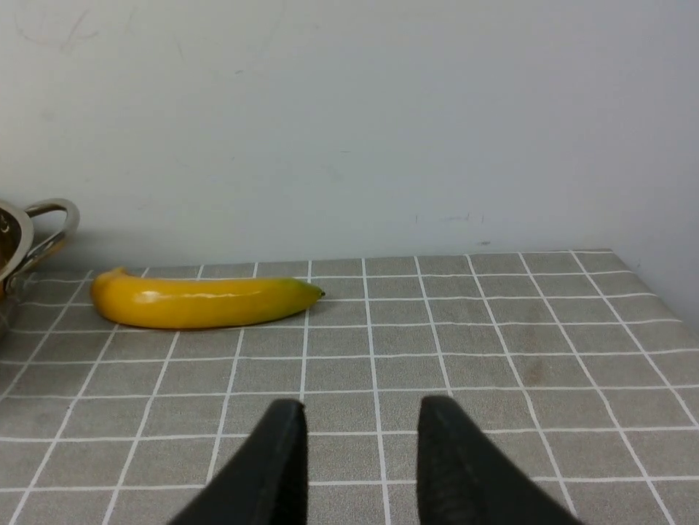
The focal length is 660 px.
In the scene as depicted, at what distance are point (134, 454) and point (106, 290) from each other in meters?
0.161

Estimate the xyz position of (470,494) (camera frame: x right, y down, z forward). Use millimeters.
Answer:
(15, 30, 84)

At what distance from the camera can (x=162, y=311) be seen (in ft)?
1.570

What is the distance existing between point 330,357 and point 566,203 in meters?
0.272

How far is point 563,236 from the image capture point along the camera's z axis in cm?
60.7

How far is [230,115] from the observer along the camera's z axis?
539 millimetres

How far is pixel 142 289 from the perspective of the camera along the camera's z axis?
19.07 inches

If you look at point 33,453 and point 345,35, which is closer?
point 33,453

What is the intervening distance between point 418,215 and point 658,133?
0.692ft

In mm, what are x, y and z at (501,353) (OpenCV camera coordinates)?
(107, 64, 464)

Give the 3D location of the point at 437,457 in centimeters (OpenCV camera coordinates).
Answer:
(1.4, 3.1, 10.3)

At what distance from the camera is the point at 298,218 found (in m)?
0.583

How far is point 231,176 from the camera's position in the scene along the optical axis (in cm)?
56.1

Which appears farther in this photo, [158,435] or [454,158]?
[454,158]

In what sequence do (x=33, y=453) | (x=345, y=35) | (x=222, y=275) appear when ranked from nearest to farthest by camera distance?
(x=33, y=453) → (x=345, y=35) → (x=222, y=275)

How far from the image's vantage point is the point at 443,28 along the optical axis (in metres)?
0.515

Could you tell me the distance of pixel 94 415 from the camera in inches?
15.89

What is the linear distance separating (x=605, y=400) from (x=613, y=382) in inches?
0.90

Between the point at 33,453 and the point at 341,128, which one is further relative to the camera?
the point at 341,128

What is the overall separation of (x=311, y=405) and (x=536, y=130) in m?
0.306

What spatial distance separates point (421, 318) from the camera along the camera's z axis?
0.506m

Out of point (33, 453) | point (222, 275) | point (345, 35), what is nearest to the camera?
point (33, 453)

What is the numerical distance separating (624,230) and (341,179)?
263 millimetres
